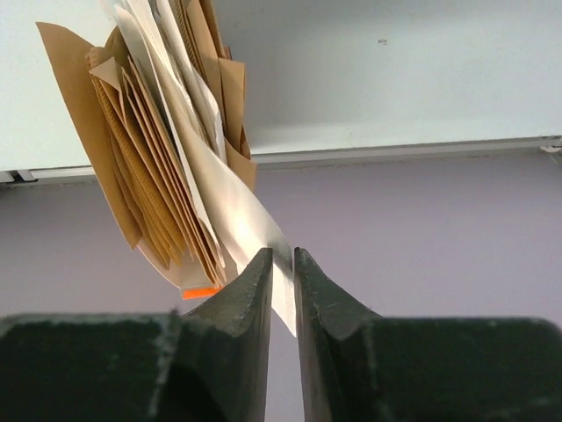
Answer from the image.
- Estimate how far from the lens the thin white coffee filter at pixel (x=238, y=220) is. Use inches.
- 6.4 inches
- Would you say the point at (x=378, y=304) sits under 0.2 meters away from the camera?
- nope
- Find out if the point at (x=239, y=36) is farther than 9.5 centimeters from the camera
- yep
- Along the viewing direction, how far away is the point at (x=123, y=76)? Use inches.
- 6.1 inches
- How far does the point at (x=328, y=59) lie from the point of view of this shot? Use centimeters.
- 25.9 centimeters
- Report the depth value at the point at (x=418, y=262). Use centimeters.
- 34.1 centimeters
